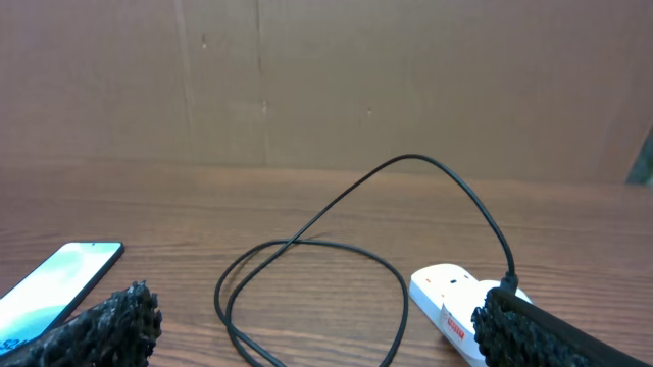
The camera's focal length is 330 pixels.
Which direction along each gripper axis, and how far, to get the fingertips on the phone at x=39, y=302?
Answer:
left by 11.0 in, down by 6.7 in, forward by 6.7 in
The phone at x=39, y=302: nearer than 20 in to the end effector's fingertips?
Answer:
yes
